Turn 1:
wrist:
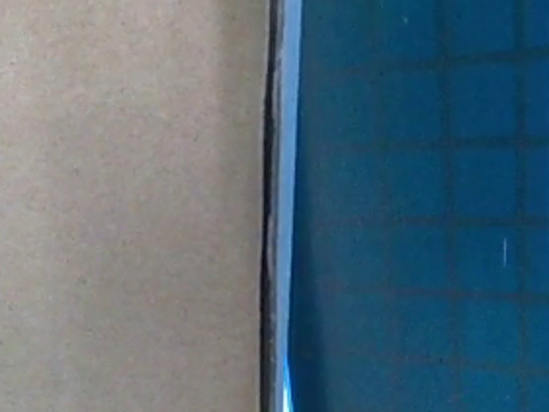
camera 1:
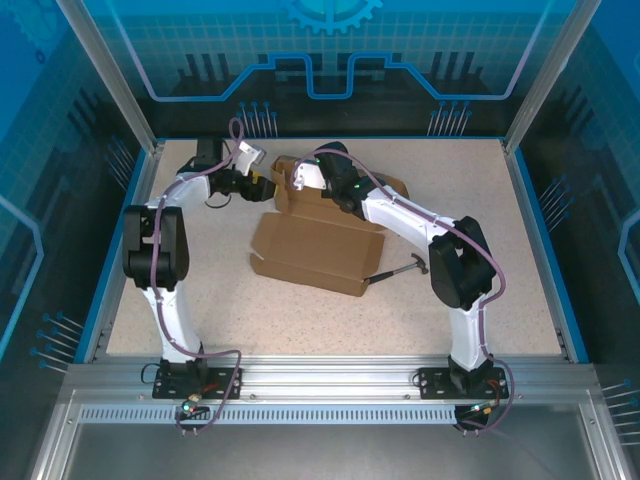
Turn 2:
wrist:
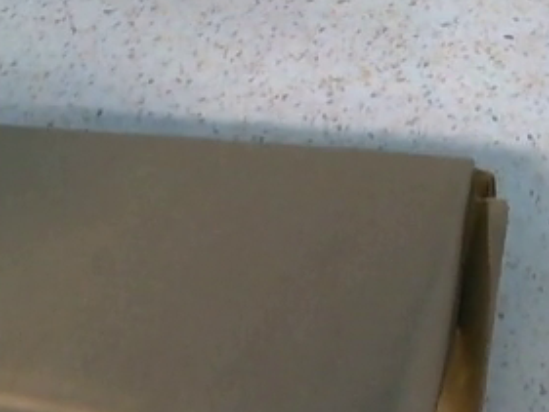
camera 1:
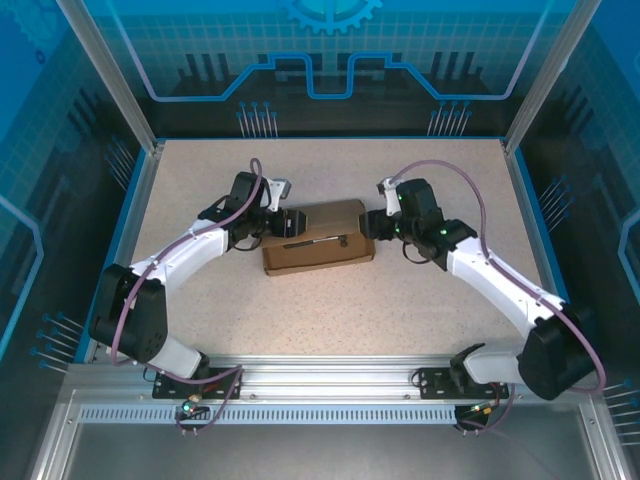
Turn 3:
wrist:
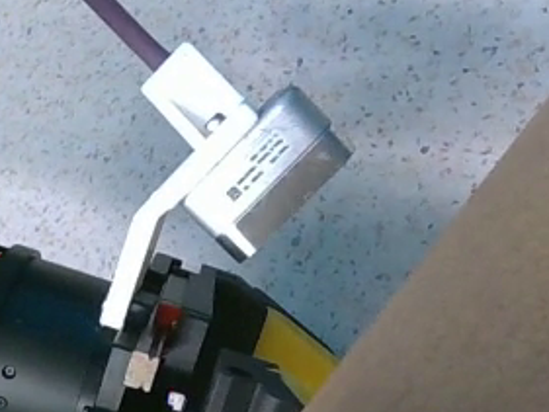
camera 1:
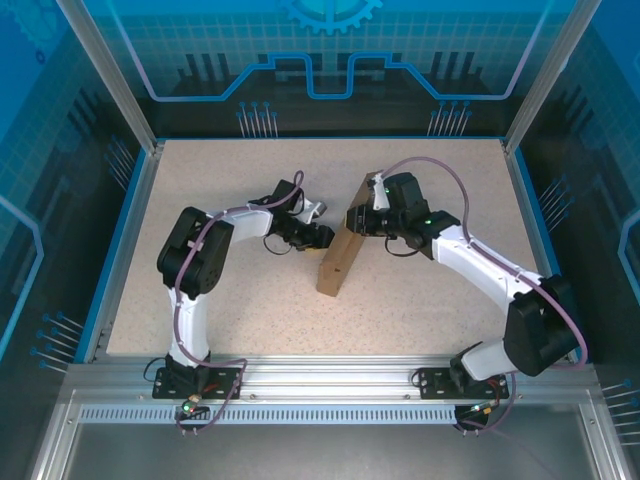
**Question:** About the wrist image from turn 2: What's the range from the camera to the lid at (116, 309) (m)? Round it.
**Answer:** It's about 0.19m away.

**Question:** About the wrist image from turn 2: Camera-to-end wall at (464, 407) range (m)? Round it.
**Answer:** Somewhere near 0.25m.

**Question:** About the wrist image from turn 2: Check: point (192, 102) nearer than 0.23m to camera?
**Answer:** No

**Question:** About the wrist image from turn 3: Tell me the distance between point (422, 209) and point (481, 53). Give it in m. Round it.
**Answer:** Estimated: 0.06m.

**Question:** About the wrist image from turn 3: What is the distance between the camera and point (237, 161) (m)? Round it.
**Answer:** Point (237, 161) sits about 0.19m away.

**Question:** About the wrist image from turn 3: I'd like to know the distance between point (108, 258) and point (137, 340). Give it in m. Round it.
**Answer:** About 0.20m, straight-line.

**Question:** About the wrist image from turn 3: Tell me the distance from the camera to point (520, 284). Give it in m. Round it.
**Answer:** I'd say 0.07m.

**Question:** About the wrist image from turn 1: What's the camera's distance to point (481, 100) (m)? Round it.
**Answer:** Approximately 0.36m.

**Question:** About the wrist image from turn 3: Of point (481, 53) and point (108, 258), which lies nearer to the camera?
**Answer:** Point (481, 53) is in front.

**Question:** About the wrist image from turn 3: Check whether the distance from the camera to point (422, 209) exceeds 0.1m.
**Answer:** Yes

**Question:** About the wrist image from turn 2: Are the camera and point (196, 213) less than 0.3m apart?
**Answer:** Yes

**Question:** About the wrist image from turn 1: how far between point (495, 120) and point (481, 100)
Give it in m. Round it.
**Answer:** Estimated: 0.01m.

